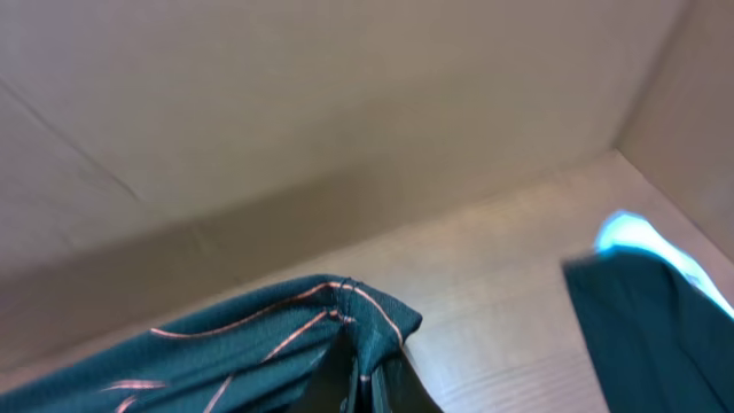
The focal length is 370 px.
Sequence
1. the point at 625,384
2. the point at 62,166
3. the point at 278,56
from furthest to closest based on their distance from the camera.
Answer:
the point at 625,384, the point at 62,166, the point at 278,56

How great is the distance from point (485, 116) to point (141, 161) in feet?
1.293

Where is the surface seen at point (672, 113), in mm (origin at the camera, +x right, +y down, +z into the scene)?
(408, -121, 486)

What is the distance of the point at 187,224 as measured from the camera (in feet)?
1.532

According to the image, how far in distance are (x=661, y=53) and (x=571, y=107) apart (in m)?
0.115

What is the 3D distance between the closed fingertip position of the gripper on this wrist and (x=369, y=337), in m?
0.015

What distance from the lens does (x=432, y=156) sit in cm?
50.0

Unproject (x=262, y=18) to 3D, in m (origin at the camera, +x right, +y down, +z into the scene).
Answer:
(-0.081, -0.149, 0.296)

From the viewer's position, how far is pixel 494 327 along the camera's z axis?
0.510 m

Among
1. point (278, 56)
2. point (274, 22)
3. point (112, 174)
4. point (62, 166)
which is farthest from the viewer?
point (112, 174)

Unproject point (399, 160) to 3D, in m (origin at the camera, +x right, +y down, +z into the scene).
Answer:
(0.047, -0.059, 0.487)

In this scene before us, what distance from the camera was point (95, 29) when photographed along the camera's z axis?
0.267m

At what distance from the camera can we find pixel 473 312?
0.527 m

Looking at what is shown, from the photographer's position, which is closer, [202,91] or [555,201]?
[202,91]

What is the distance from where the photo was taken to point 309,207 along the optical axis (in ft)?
1.677

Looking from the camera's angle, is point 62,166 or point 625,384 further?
point 625,384

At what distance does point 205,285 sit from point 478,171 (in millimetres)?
462

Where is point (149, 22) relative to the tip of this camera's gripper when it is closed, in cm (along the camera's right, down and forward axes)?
(-15.9, -17.1, 17.9)

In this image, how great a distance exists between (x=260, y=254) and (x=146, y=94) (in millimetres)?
303

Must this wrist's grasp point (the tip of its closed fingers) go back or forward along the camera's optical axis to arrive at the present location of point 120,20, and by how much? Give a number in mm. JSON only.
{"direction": "forward", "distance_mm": 173}

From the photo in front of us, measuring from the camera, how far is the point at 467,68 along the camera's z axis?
0.398m

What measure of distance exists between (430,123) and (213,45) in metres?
0.253

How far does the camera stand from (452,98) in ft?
1.396

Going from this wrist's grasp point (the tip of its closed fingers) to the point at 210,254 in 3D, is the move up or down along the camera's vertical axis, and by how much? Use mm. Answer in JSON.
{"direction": "down", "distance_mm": 36}

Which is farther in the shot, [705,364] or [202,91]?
[705,364]

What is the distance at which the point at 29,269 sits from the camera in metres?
0.445

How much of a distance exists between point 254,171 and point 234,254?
6.86 inches
